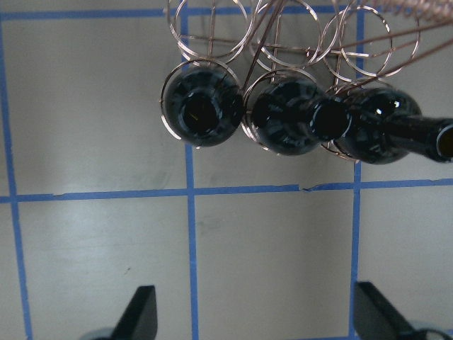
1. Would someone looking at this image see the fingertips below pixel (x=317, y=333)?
no
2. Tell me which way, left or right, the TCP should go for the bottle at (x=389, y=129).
right
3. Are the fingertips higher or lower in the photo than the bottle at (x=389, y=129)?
lower
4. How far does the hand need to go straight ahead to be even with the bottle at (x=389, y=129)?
11.3 centimeters
